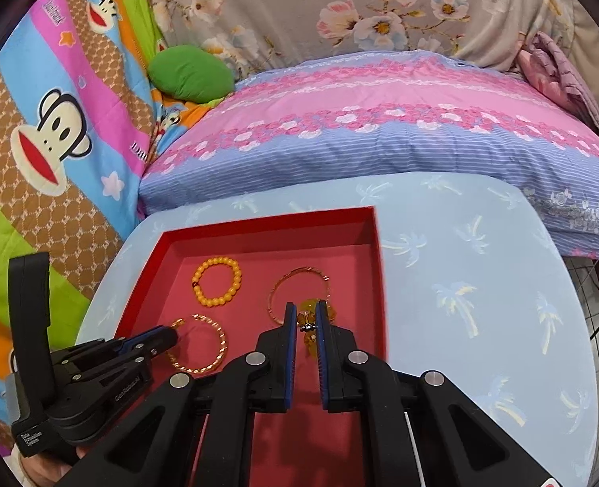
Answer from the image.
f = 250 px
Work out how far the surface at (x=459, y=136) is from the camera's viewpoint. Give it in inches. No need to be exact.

approximately 11 in

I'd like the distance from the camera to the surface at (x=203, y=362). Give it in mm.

approximately 196 mm

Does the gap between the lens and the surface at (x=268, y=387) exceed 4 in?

no

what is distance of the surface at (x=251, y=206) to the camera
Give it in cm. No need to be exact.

approximately 34 cm

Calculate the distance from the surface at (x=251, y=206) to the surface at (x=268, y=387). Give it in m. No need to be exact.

approximately 0.29 m

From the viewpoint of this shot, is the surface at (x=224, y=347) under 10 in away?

yes

